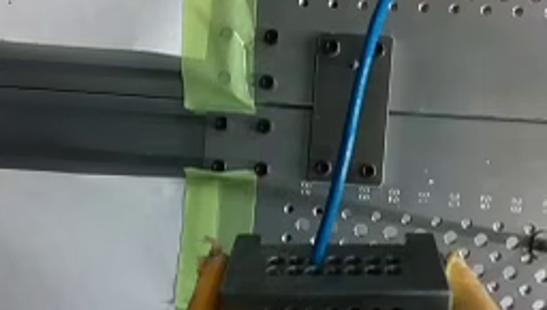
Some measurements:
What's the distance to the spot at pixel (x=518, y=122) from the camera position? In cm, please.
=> approx. 41.2 cm
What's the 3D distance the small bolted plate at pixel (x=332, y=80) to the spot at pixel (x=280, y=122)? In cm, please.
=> approx. 4.5 cm
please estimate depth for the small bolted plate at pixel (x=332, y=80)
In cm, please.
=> approx. 43.1 cm
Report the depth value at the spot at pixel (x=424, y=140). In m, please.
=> approx. 0.423 m
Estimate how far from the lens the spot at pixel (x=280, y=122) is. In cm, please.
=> approx. 44.1 cm
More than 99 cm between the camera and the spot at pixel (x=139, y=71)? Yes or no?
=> no
